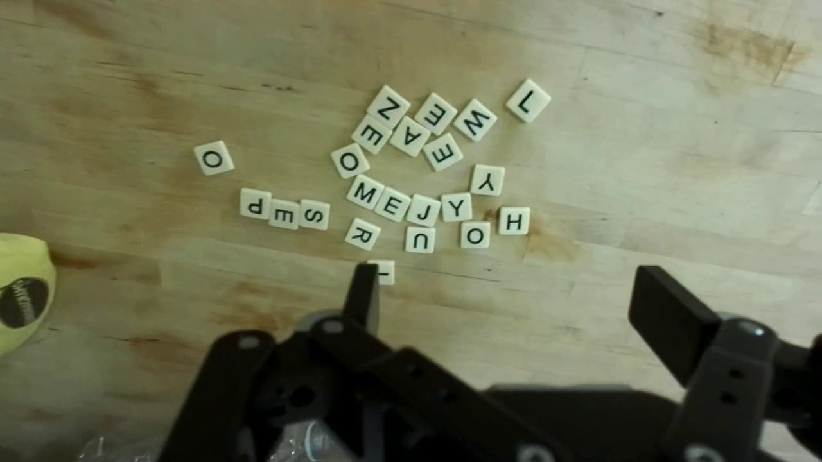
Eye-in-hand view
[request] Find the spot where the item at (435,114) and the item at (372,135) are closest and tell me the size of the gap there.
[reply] 16 millimetres.
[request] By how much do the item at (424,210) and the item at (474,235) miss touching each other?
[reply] 17 millimetres.
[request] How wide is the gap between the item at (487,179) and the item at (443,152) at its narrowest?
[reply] 11 millimetres.
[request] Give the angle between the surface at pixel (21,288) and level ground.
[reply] 67°.
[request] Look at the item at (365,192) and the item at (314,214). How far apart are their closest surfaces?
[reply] 14 millimetres.
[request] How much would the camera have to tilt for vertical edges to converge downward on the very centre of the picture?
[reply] 27°.
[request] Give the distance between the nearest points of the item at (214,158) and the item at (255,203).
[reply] 14 millimetres.
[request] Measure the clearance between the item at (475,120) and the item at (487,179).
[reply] 17 millimetres.
